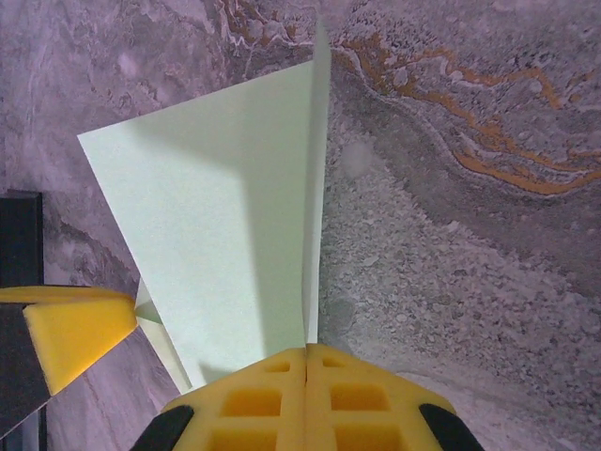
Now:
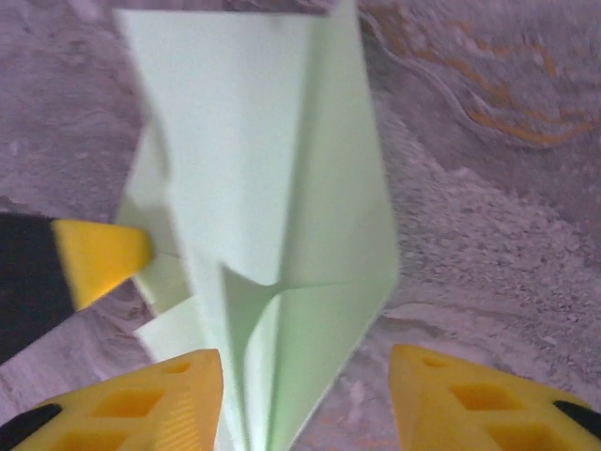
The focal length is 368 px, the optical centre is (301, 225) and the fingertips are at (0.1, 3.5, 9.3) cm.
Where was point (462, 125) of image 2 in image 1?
[450, 171]
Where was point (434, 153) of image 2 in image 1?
[421, 204]
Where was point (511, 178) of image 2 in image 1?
[509, 235]
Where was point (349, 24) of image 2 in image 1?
[321, 59]
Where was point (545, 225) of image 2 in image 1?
[553, 296]
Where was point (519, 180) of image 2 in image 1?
[519, 239]
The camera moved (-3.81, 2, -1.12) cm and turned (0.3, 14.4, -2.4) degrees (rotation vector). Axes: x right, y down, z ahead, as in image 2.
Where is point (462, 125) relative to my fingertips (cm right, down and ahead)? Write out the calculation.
Same point in image 1: (450, 171)
Lens distortion: small
With the camera's turn undone = (450, 171) rotated by (-0.3, -14.4, 2.4) degrees = (352, 180)
Parallax in x = 352 - 462 = -110 px
Pixels from centre = 352 - 301 = 51 px
Depth = (focal length · move right - pixels from centre · move ahead) / parallax = (368 · (-3.81) - 51 · (-1.12)) / (-110) = (-1402.08 - (-57.12)) / (-110) = -1344.96 / (-110) = 12.2 cm
Right of the camera = (x - centre x) · depth / focal length = (462 - 301) · 12.2 / 368 = 5.3 cm
Down from the camera = (y - centre y) · depth / focal length = (125 - 225) · 12.2 / 368 = -3.3 cm
From the fingertips = (right, down, depth) - fingertips = (5.3, -3.3, 12.2) - (0.1, 3.5, 9.3) = (5.2, -6.8, 2.9) cm
Would closing now pinch that exact spot? no
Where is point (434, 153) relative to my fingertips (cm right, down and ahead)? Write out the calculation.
Same point in image 1: (421, 204)
Lens distortion: small
With the camera's turn undone = (421, 204) rotated by (-0.3, -14.4, 2.4) degrees = (325, 210)
Parallax in x = 325 - 434 = -109 px
Pixels from centre = 325 - 301 = 24 px
Depth = (focal length · move right - pixels from centre · move ahead) / parallax = (368 · (-3.81) - 24 · (-1.12)) / (-109) = (-1402.08 - (-26.88)) / (-109) = -1375.2 / (-109) = 12.6 cm
Right of the camera = (x - centre x) · depth / focal length = (434 - 301) · 12.6 / 368 = 4.6 cm
Down from the camera = (y - centre y) · depth / focal length = (153 - 225) · 12.6 / 368 = -2.5 cm
From the fingertips = (right, down, depth) - fingertips = (4.6, -2.5, 12.6) - (0.1, 3.5, 9.3) = (4.5, -6.0, 3.3) cm
Would closing now pinch that exact spot? no
